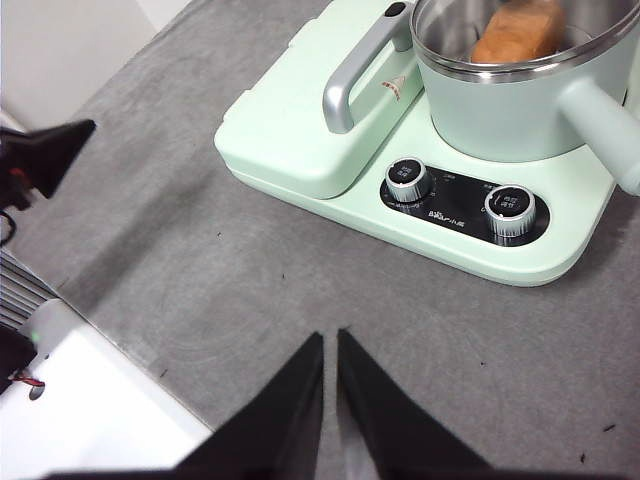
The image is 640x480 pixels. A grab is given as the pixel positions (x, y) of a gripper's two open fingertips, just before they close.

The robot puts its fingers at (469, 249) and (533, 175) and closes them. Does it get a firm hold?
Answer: No

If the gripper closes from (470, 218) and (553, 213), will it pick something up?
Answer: Yes

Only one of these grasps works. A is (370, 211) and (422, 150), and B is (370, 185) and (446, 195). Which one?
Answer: B

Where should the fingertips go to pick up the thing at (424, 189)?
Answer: [[379, 168], [441, 202]]

